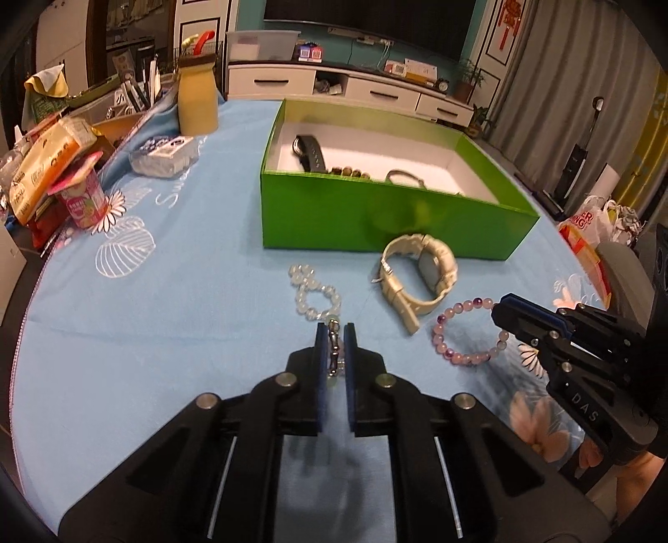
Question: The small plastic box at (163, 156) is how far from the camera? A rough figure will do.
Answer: Roughly 23cm from the viewpoint.

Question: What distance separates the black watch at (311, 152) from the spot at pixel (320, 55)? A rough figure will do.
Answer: Somewhere around 172cm.

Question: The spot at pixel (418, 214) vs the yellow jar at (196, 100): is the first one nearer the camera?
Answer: yes

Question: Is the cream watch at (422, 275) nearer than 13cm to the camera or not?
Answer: no

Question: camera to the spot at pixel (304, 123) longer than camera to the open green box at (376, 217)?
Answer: yes

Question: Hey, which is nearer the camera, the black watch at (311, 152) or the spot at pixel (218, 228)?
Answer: The spot at pixel (218, 228) is the nearer one.

